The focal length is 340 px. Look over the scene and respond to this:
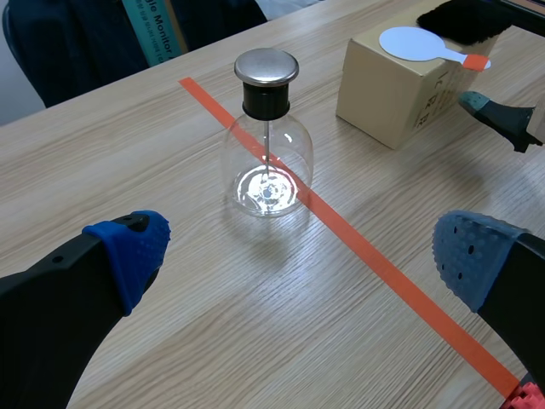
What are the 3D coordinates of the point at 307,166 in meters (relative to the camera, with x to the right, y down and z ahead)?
(0.032, -0.045, 0.334)

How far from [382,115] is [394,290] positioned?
205 millimetres

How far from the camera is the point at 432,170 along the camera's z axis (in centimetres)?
39.0

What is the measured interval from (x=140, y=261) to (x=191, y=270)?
9.25 inches

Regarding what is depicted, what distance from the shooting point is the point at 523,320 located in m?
0.080

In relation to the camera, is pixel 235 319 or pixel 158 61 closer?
pixel 235 319

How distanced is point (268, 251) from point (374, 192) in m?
0.138

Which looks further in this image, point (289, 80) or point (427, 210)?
point (427, 210)

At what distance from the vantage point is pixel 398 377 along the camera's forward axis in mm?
266

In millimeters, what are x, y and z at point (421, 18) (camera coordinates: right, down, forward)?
(169, -223, 381)

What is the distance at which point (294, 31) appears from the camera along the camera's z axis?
578 millimetres

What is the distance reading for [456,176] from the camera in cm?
38.4

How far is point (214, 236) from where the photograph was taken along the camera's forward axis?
34.5 centimetres

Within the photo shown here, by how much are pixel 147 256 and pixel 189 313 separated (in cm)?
21.9

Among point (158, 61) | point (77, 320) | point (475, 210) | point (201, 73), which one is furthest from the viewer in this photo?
point (158, 61)

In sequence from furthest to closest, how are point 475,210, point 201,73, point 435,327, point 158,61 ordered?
1. point 158,61
2. point 201,73
3. point 475,210
4. point 435,327

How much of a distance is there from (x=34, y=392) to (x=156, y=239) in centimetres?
4.6

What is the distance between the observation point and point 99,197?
375 millimetres

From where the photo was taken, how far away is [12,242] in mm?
344

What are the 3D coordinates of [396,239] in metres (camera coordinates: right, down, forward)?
(0.123, 0.028, 0.339)

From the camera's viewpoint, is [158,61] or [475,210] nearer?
[475,210]

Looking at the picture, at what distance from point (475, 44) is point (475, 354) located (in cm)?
31.9

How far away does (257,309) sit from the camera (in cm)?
30.0
